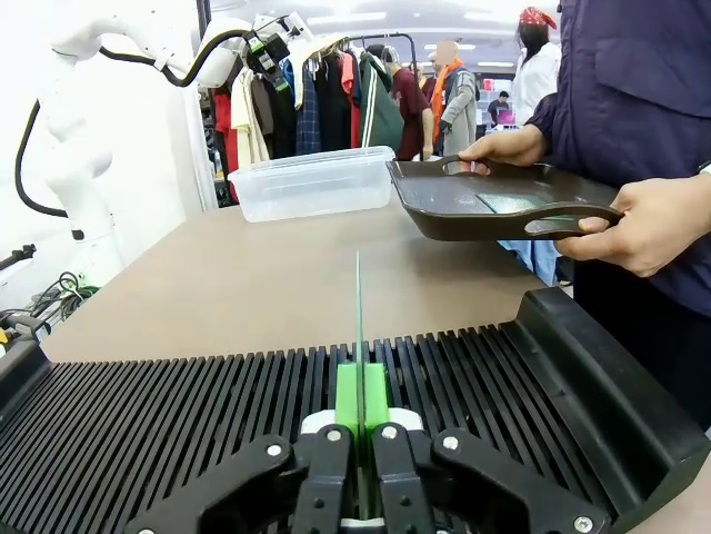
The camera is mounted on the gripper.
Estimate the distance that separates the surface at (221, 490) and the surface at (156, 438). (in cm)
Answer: I get 15.4 centimeters.
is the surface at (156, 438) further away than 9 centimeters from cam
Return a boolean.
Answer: true
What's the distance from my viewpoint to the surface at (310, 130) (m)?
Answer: 1.808 meters from the camera.
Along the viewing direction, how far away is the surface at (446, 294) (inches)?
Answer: Roughly 15.4 inches.
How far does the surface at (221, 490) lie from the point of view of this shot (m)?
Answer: The surface at (221, 490) sits about 0.084 meters away.
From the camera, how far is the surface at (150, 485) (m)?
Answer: It's about 0.169 meters away.
